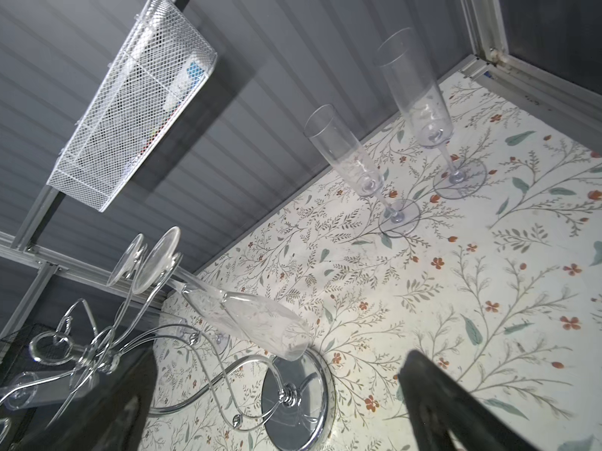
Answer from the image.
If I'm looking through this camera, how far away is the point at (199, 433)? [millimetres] 540mm
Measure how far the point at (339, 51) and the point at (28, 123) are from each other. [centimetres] 66.4cm
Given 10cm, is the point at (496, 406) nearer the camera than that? No
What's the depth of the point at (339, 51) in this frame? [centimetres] 50.1cm
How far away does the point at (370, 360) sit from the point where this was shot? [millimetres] 391mm
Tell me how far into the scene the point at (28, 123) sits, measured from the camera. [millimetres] 480mm
